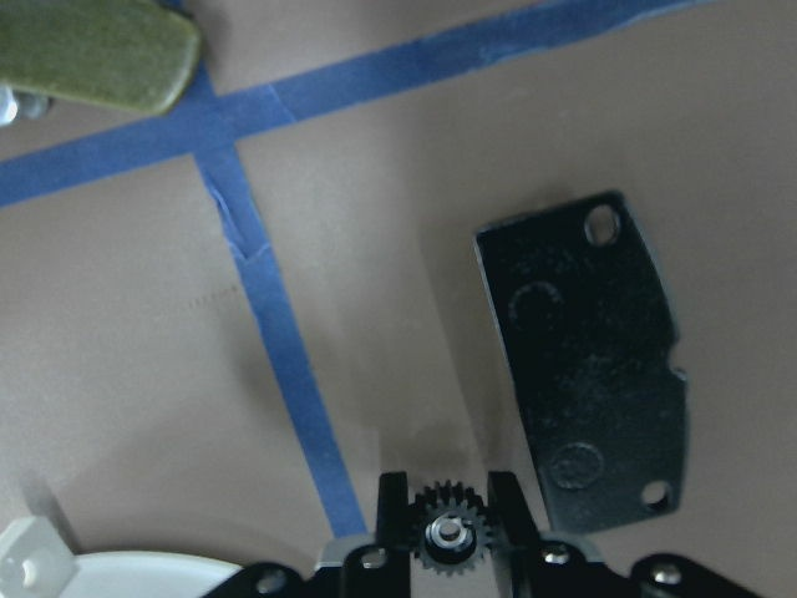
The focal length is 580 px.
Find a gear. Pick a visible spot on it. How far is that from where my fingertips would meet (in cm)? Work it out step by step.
Where the fingertips would meet: at (446, 508), depth ≈ 16.0 cm
Gear: at (452, 535), depth ≈ 14.1 cm
Ahead = object depth − fingertip depth = 14.1 − 16.0 = -1.9 cm
Right of the fingertips ≈ 0.0 cm
Down from the fingertips ≈ -0.1 cm
Straight-line distance = √(ahead² + right² + down²) = √((-1.9)² + 0.0² + (-0.1)²) = 1.9 cm
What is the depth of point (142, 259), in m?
0.14
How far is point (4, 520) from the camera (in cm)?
16.7
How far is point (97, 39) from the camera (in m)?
0.11
